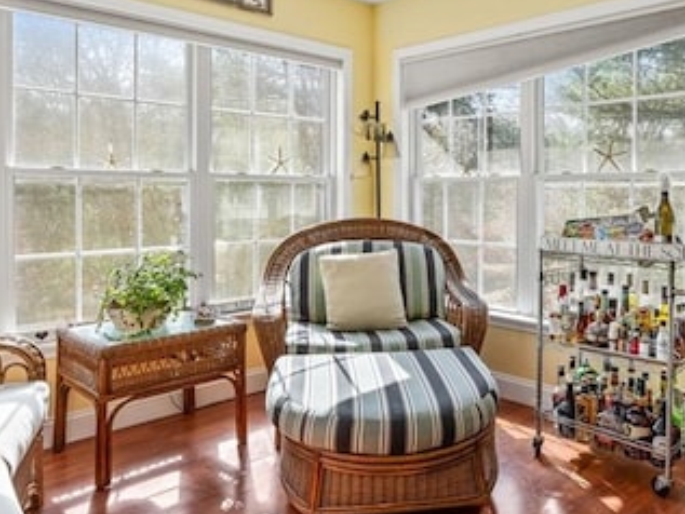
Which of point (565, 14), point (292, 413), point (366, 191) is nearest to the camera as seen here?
point (292, 413)

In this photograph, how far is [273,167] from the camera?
3827 mm

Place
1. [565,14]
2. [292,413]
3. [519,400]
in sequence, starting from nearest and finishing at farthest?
1. [292,413]
2. [565,14]
3. [519,400]

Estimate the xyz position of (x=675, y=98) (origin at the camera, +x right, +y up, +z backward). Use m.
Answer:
(1.59, 0.76, -2.64)

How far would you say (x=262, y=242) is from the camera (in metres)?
3.83

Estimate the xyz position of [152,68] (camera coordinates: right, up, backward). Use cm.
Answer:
(-98, 102, -336)

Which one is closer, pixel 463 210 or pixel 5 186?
pixel 5 186

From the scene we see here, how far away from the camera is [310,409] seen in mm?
2225

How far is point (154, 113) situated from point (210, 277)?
3.11 ft

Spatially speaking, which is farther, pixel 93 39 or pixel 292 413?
pixel 93 39

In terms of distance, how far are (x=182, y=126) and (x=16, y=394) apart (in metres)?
1.68

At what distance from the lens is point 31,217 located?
3120 mm

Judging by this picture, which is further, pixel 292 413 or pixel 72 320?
pixel 72 320

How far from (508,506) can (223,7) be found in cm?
285

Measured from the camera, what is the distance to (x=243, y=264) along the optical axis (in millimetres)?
3755

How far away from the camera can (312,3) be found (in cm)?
372

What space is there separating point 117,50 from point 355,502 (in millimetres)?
2463

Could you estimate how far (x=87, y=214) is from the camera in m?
3.26

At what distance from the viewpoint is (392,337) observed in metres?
2.81

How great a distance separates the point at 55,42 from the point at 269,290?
1563mm

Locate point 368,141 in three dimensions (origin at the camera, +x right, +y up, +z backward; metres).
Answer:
(0.19, 0.79, -4.06)

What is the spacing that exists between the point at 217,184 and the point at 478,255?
5.18ft

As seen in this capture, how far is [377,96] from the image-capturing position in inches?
160
